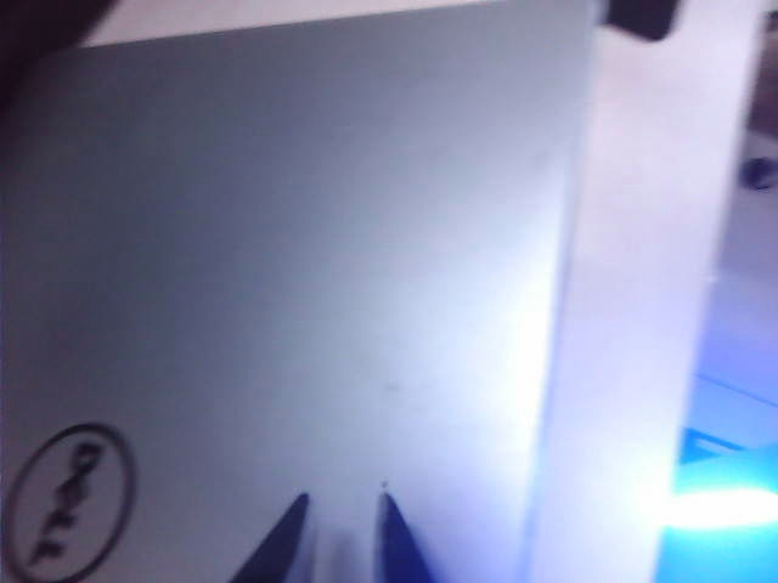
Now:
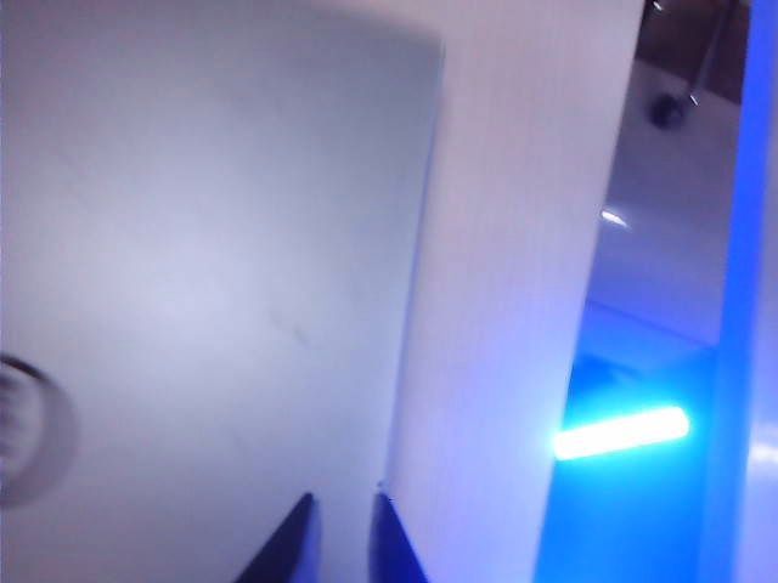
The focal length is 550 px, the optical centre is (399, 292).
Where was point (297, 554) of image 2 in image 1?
on the gripper
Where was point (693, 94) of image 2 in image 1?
out of view
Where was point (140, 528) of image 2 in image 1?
out of view
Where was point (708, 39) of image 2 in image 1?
out of view
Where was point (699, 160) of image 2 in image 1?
out of view
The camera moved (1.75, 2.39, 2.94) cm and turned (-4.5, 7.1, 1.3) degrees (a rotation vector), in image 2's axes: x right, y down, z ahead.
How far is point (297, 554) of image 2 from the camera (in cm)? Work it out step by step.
In image 1: it moves with the camera, so can't triangulate
Depth by eye ≈ 8.1 cm
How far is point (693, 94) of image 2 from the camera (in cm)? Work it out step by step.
In image 1: out of view, so can't triangulate
Depth by eye ≈ 110.8 cm
